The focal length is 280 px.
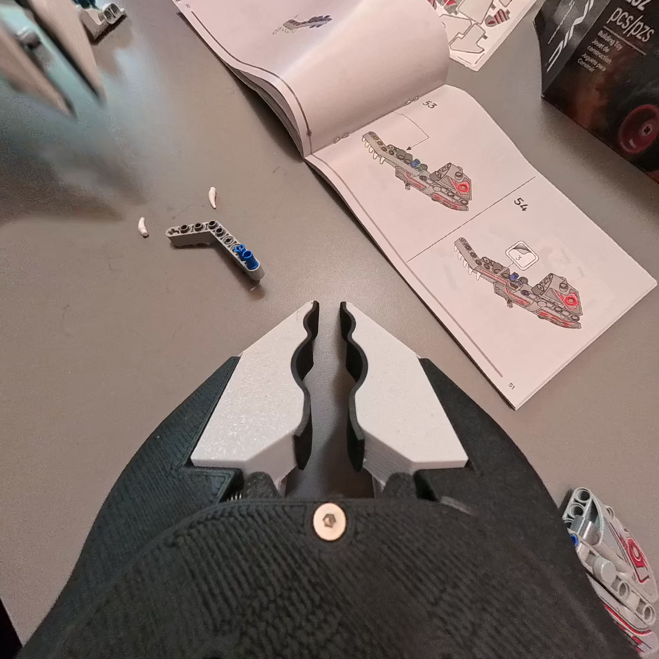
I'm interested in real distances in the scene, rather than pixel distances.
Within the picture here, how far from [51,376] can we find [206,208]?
12.1 centimetres

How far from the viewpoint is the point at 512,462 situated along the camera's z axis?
0.063 metres

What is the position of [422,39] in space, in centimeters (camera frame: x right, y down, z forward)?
(6.1, -19.1, 18.2)

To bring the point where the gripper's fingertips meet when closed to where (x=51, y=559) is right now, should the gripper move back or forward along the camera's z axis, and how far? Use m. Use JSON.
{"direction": "back", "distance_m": 0.034}

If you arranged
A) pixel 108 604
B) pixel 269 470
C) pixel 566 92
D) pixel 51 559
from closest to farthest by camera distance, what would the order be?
pixel 108 604 < pixel 269 470 < pixel 51 559 < pixel 566 92

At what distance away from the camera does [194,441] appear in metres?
0.068

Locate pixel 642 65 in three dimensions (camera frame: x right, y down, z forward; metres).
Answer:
(0.185, -0.156, 0.163)

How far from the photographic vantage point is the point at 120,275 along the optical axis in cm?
15.6

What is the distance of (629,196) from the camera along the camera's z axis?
7.29 inches

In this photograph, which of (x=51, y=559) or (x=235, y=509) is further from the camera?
(x=51, y=559)

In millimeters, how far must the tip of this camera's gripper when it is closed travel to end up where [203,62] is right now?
209

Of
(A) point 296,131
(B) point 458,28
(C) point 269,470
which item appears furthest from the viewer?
(B) point 458,28

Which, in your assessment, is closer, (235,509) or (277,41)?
(235,509)

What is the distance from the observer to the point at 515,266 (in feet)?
0.549

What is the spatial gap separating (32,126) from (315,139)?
0.185 metres

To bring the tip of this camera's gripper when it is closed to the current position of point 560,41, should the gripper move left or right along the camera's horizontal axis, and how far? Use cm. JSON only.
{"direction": "right", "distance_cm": 16.5}

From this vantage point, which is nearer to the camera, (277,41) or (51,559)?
(51,559)

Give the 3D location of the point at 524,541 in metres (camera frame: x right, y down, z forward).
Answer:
(0.036, 0.039, 0.051)

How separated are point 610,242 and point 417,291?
0.432ft

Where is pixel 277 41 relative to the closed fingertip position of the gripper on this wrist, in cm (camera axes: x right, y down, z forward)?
(-3.6, -18.4, 3.8)

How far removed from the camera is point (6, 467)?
12.7cm

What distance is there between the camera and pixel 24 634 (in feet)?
0.366

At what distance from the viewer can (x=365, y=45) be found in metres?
0.174

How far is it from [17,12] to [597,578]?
0.486 m

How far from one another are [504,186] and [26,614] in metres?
0.327

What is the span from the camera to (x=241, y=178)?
17.7 cm

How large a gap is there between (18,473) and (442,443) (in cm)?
18.4
